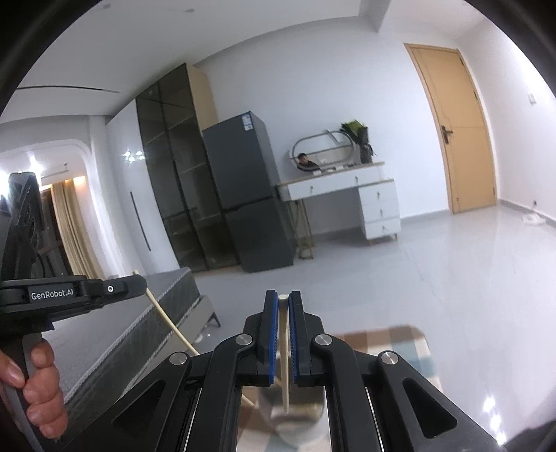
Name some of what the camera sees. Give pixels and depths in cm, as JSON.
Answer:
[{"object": "jar", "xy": [295, 406], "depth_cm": 27.5}]

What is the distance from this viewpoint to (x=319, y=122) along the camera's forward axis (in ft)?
6.259

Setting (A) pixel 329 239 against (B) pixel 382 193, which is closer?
(B) pixel 382 193

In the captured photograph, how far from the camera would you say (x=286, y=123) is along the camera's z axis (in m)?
1.964

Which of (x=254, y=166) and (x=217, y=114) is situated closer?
(x=254, y=166)

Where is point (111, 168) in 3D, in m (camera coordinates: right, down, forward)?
(-2.209, -0.933, 1.968)

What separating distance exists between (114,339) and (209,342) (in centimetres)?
64.1

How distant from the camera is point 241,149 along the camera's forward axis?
63.76 inches

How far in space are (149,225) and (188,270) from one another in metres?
1.445

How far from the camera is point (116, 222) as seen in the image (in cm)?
207.3

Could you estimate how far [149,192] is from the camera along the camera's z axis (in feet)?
6.568

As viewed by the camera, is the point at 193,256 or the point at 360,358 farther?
the point at 193,256

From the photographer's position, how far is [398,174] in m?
1.953

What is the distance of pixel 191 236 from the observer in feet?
6.860

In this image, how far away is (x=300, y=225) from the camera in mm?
2257

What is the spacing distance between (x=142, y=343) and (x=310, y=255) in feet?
5.102

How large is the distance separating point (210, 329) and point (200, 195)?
124.0 cm

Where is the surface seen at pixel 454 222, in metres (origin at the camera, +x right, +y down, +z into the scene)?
(1.827, -0.209, 1.752)
